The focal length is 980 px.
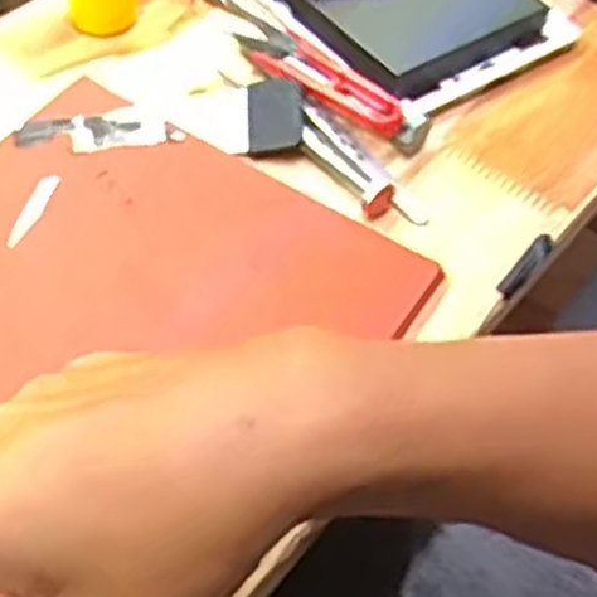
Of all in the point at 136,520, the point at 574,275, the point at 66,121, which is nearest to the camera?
the point at 136,520

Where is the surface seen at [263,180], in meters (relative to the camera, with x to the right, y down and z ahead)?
(-0.015, -0.051, 0.426)

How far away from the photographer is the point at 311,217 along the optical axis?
0.419 m

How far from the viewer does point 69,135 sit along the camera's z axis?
430 mm

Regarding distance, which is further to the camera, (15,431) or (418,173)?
(418,173)

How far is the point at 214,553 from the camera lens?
9.74 inches

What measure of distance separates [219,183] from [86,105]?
78 mm

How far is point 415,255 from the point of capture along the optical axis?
1.342 feet

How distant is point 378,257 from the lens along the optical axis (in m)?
0.408

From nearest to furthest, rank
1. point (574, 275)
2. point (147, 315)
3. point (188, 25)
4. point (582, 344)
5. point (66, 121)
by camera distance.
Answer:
1. point (582, 344)
2. point (147, 315)
3. point (66, 121)
4. point (188, 25)
5. point (574, 275)

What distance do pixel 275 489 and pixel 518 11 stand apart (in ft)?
1.070

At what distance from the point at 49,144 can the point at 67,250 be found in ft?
0.186

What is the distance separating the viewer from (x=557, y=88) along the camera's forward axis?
0.479m

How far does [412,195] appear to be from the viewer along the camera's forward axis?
17.13 inches

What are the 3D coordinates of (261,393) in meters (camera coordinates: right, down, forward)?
(-0.010, 0.024, 0.252)

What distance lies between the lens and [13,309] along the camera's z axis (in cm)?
37.7

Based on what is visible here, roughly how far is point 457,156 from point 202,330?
0.146 m

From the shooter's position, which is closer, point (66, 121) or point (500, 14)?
point (66, 121)

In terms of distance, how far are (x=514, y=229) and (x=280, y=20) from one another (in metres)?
0.161

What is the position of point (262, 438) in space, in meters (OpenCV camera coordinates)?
(-0.009, 0.035, 0.247)

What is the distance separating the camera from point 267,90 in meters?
0.451

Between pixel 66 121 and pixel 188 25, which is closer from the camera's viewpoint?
pixel 66 121

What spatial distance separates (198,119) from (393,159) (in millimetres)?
91
